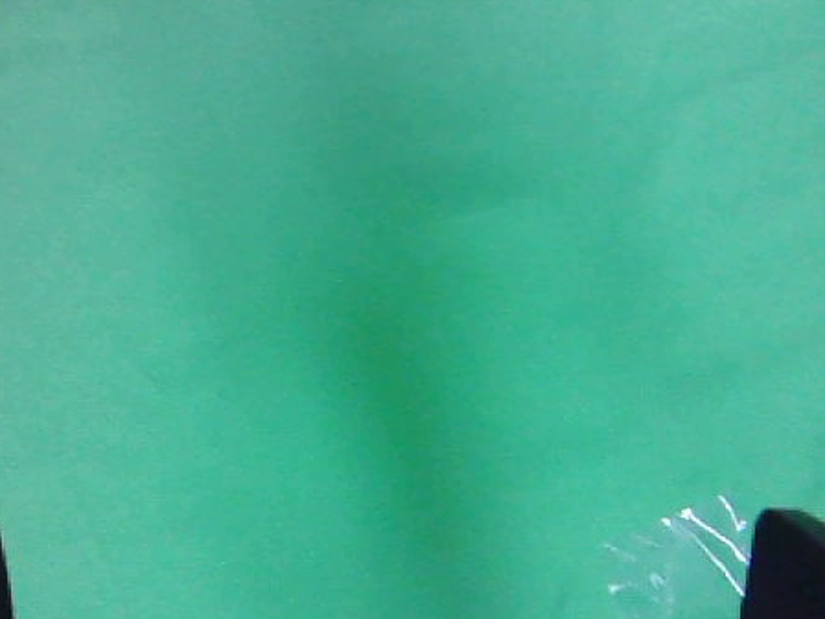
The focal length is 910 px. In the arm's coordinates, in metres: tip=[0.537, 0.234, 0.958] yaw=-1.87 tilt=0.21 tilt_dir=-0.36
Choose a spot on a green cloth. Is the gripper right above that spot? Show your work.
Green cloth: at (326, 288)
Spot straight below the gripper: (364, 337)
Error right in the image ≈ -0.015 m
Error up in the image ≈ 0.018 m
Image right, in the arm's axes = (cos(yaw), sin(yaw)) = (cos(-1.87), sin(-1.87)) = (-0.295, -0.956)
Image up, in the arm's axes = (-sin(yaw), cos(yaw)) = (0.956, -0.295)
Move = error right × image right + error up × image up = -0.015 × (-0.295, -0.956) + 0.018 × (0.956, -0.295) = (0.022, 0.009) m
New position = tip + move = (0.537, 0.234) + (0.022, 0.009) = (0.559, 0.243) m
Distance to move = √(0.022² + 0.009²) = 0.024 m
Lined up (within 0.02 m)? 0.024 ≥ 0.02, so no
